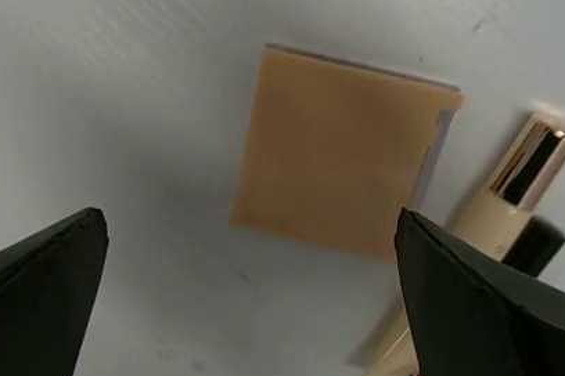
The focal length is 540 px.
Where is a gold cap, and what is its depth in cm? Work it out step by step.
Position in the image: (542, 147)
Opposite edges: (506, 201), (557, 125)
Apparent span = sqrt((557 - 506)^2 + (201 - 125)^2) = 92 px
Real span: about 3.0 cm
Depth = focal length * real span / apparent span = 540 * 3.0 / 92 = 17.6 cm
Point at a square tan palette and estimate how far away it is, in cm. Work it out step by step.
Position in the image: (342, 133)
Opposite edges: (248, 135), (418, 173)
Apparent span = sqrt((418 - 248)^2 + (173 - 135)^2) = 174 px
Real span: about 6.2 cm
Depth = focal length * real span / apparent span = 540 * 6.2 / 174 = 19.2 cm
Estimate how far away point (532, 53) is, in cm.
17.8
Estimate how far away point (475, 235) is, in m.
0.19
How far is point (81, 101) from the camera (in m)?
0.20
